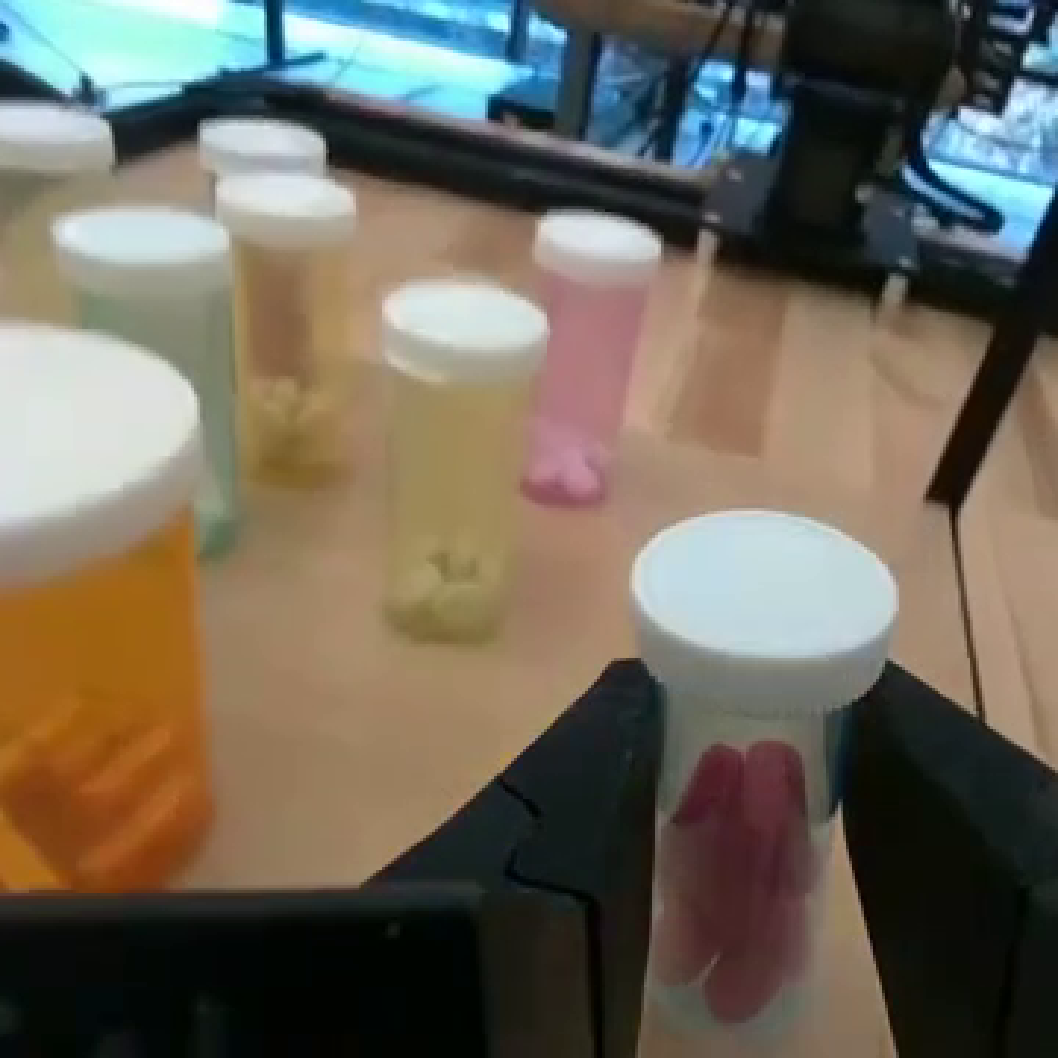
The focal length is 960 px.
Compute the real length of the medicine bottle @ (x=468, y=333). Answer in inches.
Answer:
2.6 in
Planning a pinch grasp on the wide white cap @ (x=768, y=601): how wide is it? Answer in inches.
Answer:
1.0 in
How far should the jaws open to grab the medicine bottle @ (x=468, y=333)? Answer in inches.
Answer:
0.9 in
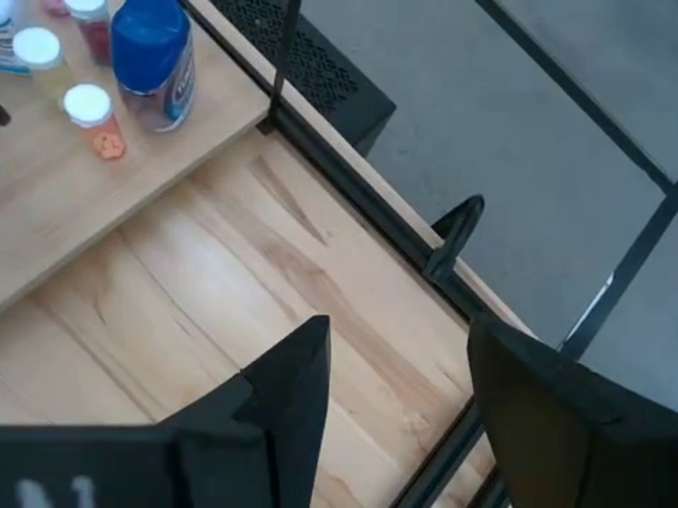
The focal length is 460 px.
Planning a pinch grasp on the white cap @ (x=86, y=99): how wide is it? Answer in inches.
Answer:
1.1 in
